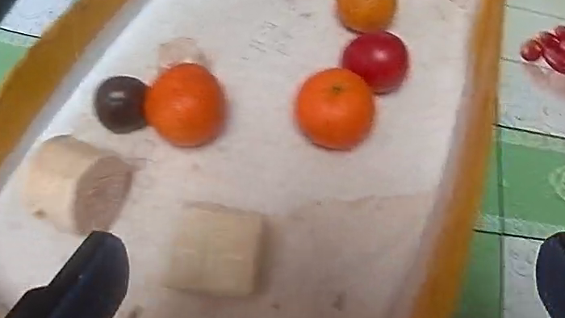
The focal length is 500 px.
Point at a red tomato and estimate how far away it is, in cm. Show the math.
Position in the image: (376, 55)
Edge pixels: (353, 38), (403, 78)
Size in the image = √((403 - 353)² + (78 - 38)²) = 64 px
Physical size ≈ 2.9 cm
Depth = focal length × physical size / size in the image = 500 × 2.9 / 64 = 22.7 cm
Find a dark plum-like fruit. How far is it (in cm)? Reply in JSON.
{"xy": [120, 98], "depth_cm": 20.3}
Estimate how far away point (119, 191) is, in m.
0.19
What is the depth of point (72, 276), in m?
0.08
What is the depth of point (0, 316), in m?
0.14
